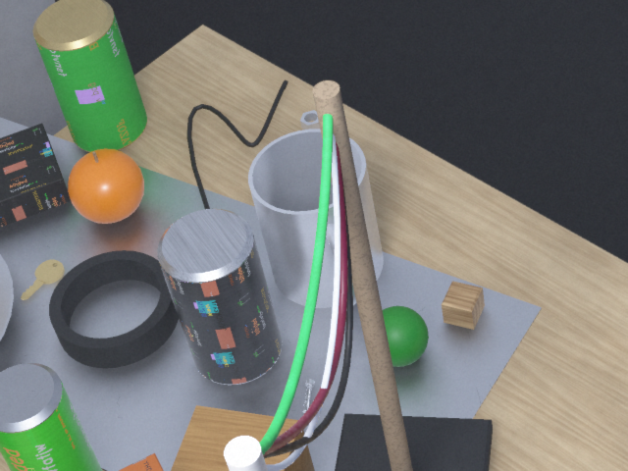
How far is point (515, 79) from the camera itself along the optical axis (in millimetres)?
2587

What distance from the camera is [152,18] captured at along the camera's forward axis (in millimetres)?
2856

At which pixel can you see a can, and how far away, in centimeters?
[90, 74], 120.2 centimeters

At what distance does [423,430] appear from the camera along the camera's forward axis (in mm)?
1015

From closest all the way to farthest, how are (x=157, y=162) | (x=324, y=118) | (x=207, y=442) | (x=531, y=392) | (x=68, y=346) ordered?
1. (x=324, y=118)
2. (x=207, y=442)
3. (x=531, y=392)
4. (x=68, y=346)
5. (x=157, y=162)

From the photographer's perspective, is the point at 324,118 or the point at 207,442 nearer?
the point at 324,118

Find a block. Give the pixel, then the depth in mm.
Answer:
(462, 305), 1072 mm

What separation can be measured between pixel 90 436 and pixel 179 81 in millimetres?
373

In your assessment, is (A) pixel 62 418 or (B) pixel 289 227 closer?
(A) pixel 62 418

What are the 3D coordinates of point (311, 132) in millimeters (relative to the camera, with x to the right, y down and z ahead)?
(-2, -75, 1100)

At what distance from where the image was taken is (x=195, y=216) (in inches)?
40.65

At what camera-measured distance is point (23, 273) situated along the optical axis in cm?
119.2

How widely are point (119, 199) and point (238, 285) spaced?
206 mm

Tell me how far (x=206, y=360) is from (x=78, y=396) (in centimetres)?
10.5

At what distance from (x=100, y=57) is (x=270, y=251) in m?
0.225

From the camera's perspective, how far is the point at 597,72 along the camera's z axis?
256.9 centimetres

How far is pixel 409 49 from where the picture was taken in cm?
268.3

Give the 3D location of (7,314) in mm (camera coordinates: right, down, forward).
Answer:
(-230, 59, 1135)

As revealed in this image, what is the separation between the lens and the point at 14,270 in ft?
3.923
